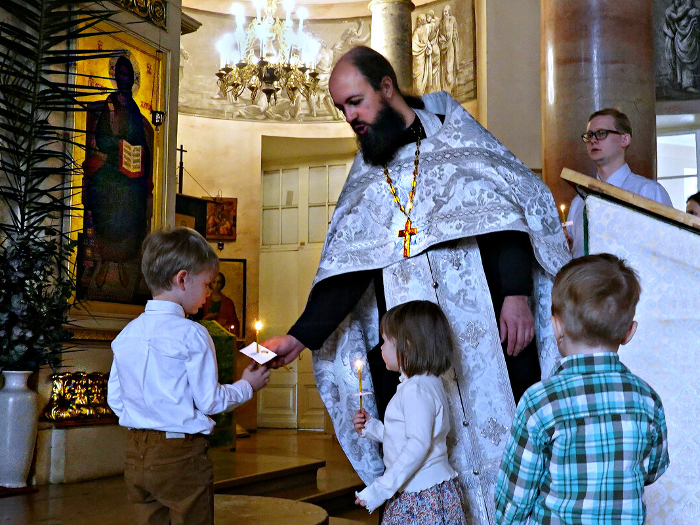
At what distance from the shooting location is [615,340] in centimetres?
190

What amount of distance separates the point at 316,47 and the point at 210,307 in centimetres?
435

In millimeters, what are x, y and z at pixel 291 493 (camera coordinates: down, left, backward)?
(1724, 437, -6292)

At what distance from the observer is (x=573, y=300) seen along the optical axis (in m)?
1.91

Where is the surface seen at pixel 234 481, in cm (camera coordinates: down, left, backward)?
(152, 80, -584)

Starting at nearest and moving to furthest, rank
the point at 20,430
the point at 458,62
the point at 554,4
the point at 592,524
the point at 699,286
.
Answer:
1. the point at 592,524
2. the point at 699,286
3. the point at 20,430
4. the point at 554,4
5. the point at 458,62

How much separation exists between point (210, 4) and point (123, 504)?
10.4 m

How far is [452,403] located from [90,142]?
430 cm

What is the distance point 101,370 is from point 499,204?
14.0 ft

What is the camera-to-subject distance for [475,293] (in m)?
3.07

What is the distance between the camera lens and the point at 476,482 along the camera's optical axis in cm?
297

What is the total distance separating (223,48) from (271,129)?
146 cm

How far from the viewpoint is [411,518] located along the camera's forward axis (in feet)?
8.70

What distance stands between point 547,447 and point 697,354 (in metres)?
1.24

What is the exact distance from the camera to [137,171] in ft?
22.4

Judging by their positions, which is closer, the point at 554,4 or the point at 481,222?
the point at 481,222

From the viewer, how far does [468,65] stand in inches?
482

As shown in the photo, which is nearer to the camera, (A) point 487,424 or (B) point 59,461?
(A) point 487,424

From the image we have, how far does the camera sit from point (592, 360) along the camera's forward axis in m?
1.89

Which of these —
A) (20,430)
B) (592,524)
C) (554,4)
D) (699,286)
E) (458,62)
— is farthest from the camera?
(458,62)

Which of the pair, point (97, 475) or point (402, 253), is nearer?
point (402, 253)

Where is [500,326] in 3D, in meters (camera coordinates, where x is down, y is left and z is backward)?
(0.23, -0.53, -3.00)

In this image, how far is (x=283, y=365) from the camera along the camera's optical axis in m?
3.11
